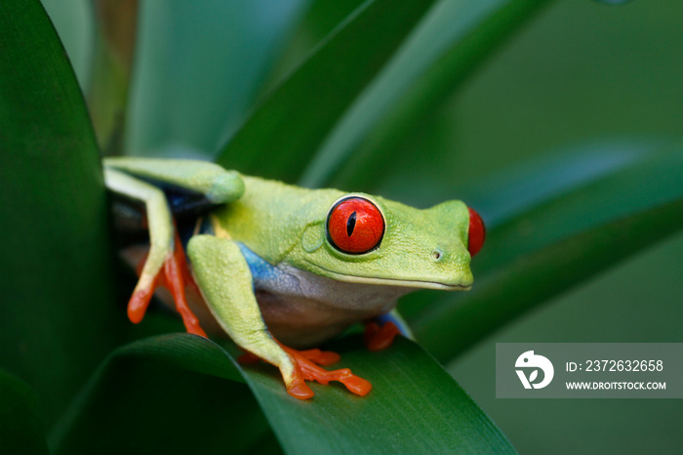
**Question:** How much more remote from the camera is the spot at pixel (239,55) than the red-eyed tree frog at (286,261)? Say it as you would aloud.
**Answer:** Four centimetres

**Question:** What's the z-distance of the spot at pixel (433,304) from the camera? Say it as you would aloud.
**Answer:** Fourteen centimetres

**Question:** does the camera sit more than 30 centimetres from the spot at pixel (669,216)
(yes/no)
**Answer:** No

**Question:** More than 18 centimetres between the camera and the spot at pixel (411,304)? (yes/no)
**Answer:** No

